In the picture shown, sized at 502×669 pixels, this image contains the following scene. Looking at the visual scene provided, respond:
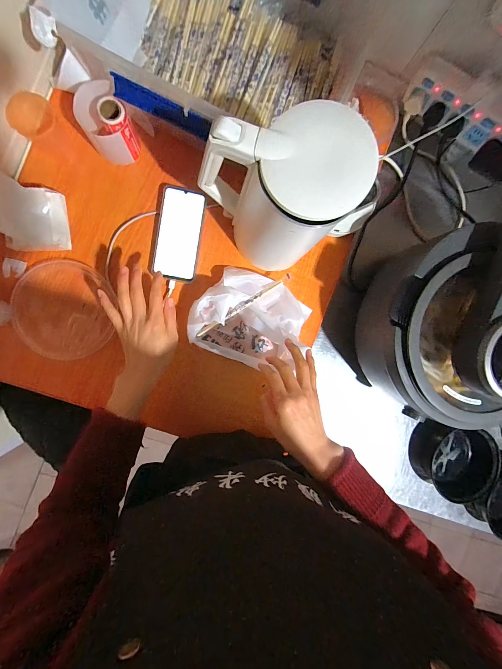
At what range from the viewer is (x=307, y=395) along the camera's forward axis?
0.368 metres

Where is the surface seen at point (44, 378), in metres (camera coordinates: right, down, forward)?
(-0.380, 0.082, 0.488)

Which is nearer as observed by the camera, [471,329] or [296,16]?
[471,329]

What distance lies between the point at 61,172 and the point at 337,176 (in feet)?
1.609

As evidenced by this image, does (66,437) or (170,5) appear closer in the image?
(170,5)

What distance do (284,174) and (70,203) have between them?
0.414m

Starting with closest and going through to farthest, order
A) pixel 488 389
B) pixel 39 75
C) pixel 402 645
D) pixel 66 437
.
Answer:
pixel 402 645 → pixel 488 389 → pixel 39 75 → pixel 66 437

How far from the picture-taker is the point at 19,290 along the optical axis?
1.530 ft

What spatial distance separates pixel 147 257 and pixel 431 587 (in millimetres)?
623

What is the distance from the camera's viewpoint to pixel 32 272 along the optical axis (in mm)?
478

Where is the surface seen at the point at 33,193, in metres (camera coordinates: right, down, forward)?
(-0.354, -0.229, 0.432)

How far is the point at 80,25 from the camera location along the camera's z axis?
1.193ft

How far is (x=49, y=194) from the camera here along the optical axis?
0.454 m

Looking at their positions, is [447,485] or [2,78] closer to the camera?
[2,78]

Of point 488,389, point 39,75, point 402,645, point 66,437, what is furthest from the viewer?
point 66,437

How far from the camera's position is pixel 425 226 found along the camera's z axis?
2.217 feet

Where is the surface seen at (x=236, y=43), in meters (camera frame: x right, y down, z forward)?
(-0.024, -0.488, 0.445)

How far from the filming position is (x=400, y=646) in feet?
0.957

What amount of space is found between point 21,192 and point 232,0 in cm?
47.4

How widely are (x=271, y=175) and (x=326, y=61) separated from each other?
1.227ft

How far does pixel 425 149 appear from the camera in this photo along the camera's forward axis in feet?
2.006

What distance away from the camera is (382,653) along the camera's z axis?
297 millimetres

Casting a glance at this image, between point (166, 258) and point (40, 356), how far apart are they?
295 millimetres
